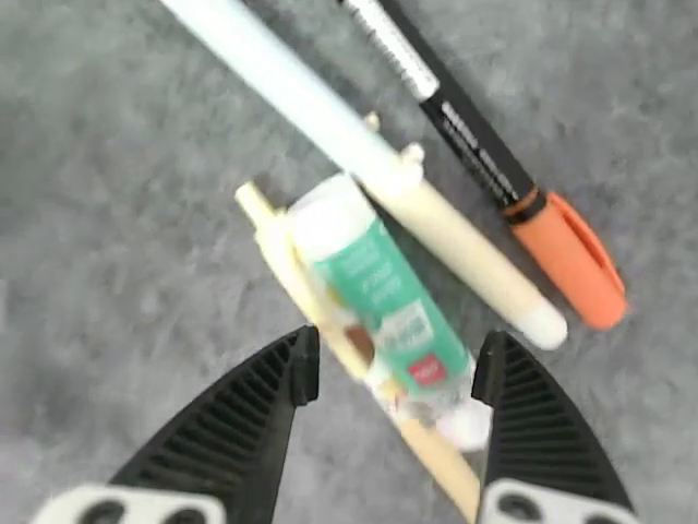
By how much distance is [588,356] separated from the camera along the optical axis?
14.6 cm

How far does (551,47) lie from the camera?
120mm

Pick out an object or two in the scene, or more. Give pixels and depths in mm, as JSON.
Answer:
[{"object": "cream pen", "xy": [267, 224], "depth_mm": 126}]

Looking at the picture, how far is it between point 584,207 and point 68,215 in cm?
13.6

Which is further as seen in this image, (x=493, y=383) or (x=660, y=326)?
(x=660, y=326)

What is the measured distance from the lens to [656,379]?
5.88 inches

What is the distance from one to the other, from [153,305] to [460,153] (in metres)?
0.092

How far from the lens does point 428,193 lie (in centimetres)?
12.1

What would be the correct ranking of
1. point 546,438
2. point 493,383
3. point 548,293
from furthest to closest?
1. point 548,293
2. point 493,383
3. point 546,438

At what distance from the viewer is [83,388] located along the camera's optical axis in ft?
0.472

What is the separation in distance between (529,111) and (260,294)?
8.5 cm

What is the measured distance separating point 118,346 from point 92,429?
3.0 centimetres

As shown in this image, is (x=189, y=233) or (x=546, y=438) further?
(x=189, y=233)

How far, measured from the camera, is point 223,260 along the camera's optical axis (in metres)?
0.133

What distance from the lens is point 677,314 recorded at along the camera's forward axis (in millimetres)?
143

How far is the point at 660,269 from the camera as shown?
0.454 ft

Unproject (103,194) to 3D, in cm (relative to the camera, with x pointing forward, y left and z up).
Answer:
(12.7, 6.5, 1.7)

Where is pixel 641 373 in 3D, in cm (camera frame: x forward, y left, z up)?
(14.9, -8.6, -3.3)
